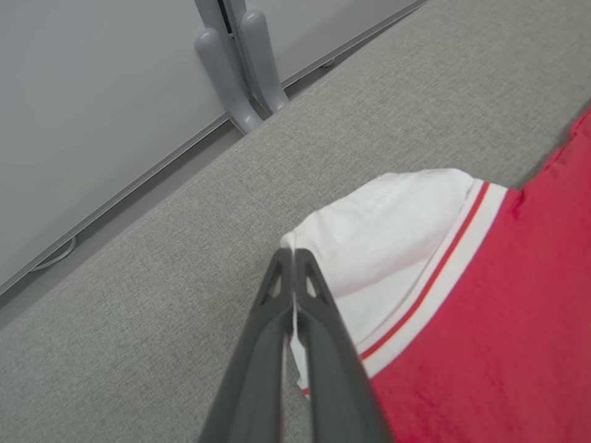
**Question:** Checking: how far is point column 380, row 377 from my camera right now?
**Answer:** Roughly 154 mm.

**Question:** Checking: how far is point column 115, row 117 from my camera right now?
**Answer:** Roughly 436 mm.

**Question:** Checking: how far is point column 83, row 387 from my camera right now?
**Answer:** Roughly 178 mm.

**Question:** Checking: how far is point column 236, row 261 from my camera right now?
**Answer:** Roughly 195 mm.

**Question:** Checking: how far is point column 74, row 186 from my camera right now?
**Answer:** Roughly 471 mm.

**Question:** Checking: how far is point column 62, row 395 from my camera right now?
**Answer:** Roughly 178 mm.

